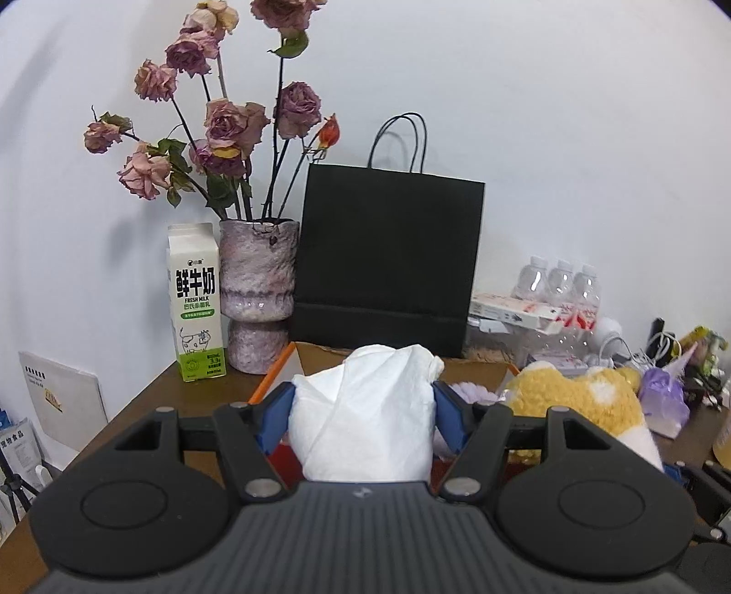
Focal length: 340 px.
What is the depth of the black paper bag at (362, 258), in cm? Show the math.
Actual size ≈ 25.4 cm
Opposite edges: (298, 250), (474, 272)
Size in the image = √((474 - 298)² + (272 - 250)²) = 177 px
Depth = focal length × actual size / size in the image = 340 × 25.4 / 177 = 48.8 cm
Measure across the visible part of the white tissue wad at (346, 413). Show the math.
Actual size ≈ 5.7 cm
Opposite edges: (290, 413), (434, 413)
Size in the image = 434 - 290 = 144 px
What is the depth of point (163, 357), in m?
0.65
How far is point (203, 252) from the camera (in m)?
0.45
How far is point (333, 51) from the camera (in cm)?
49.2
